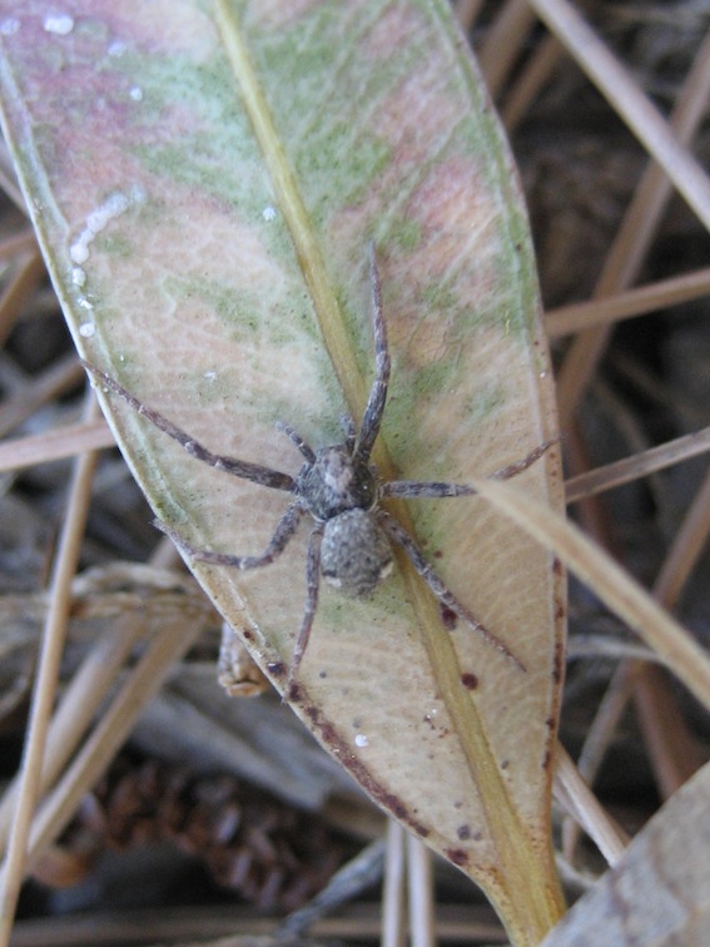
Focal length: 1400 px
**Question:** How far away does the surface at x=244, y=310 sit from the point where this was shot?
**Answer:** About 5.6 centimeters.

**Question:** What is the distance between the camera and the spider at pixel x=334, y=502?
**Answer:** About 6.0 centimeters.

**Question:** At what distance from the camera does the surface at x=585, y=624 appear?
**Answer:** About 6.9 centimeters.

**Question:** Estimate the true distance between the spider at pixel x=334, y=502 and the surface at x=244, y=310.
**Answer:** About 0.9 centimeters.

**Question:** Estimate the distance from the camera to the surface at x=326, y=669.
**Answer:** About 5.6 centimeters.

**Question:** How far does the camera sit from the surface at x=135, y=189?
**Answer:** About 5.6 centimeters.

